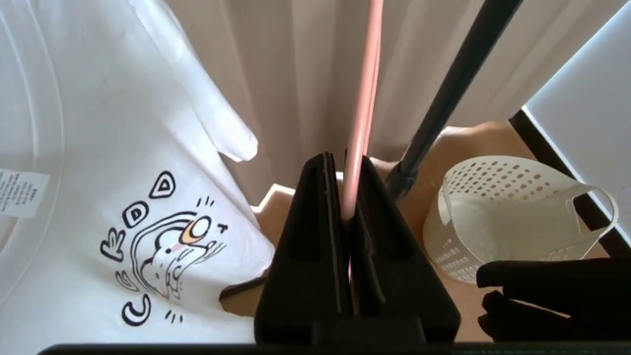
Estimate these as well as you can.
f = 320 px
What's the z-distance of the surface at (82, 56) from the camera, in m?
0.221 m
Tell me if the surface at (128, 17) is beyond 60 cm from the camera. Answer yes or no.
no
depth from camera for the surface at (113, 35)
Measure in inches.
9.5 in
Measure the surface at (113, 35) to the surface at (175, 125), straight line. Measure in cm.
11.4 cm
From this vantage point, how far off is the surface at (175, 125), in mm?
343 mm
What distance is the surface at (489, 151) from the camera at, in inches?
53.8 in
